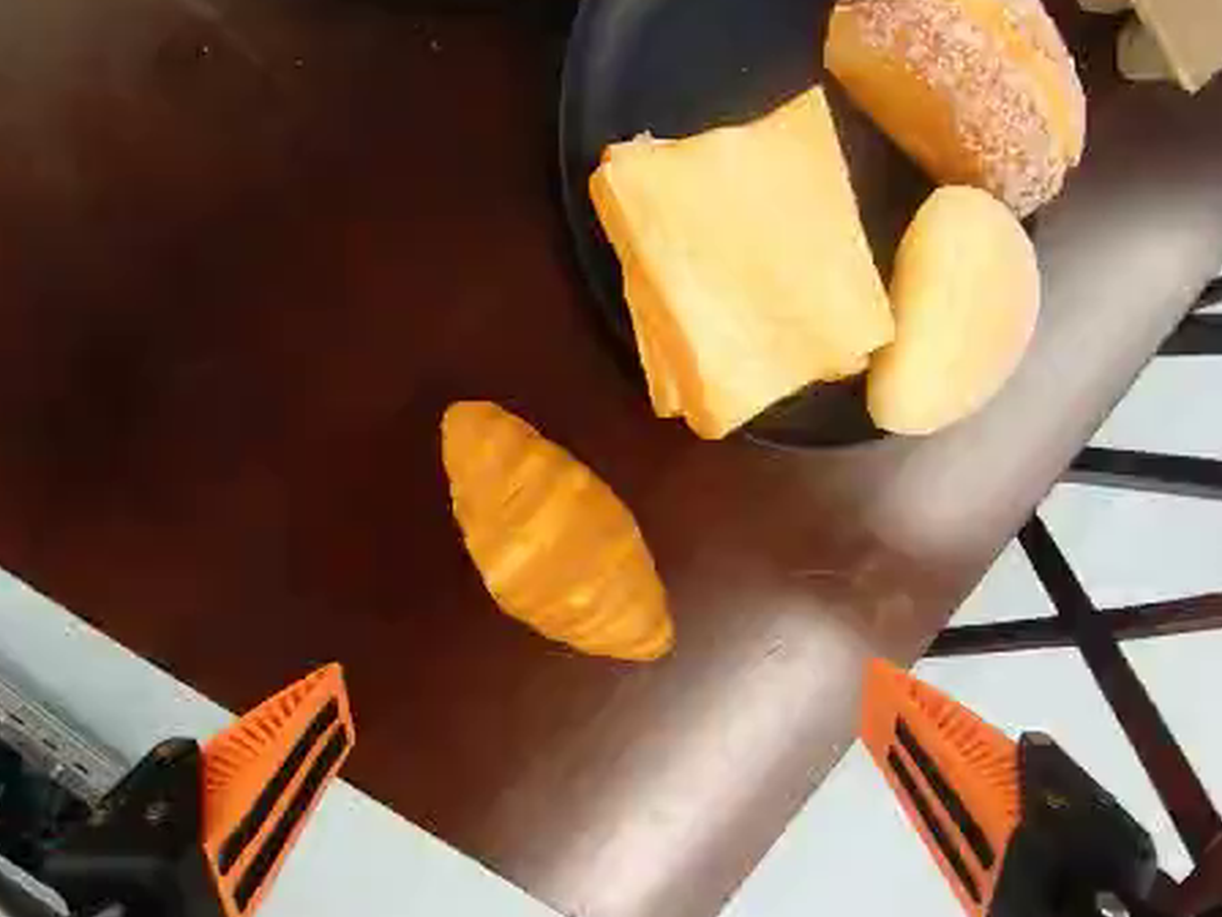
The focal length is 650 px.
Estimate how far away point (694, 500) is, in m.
0.32
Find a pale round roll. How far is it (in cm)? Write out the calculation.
Location: (966, 260)
Opposite edges: (934, 429), (987, 192)
Size in the image = sqrt((987 - 934)^2 + (429 - 192)^2) = 243 px
Physical size: about 10.8 cm
Distance = focal length * physical size / size in the image = 650 * 10.8 / 243 = 28.9 cm
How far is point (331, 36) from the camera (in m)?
0.25
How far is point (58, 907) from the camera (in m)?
0.69
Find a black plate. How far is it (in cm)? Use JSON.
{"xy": [707, 1], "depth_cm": 28.0}
